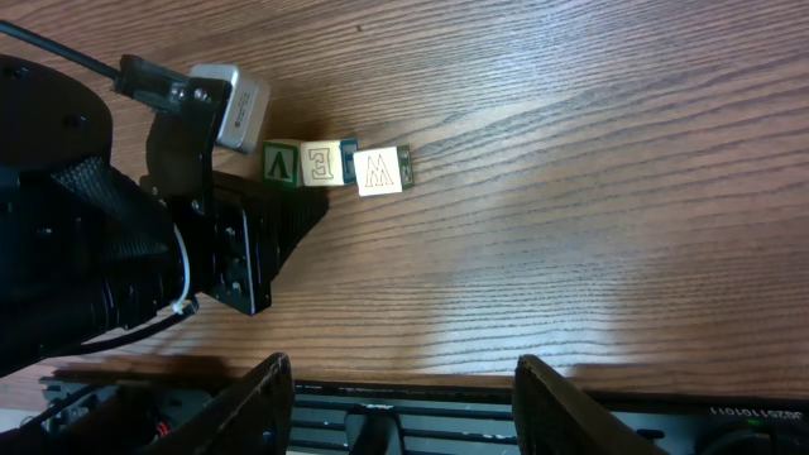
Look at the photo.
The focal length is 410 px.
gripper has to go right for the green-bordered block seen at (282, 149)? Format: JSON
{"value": false}
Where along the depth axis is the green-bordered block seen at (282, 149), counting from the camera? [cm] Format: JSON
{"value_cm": 28.5}
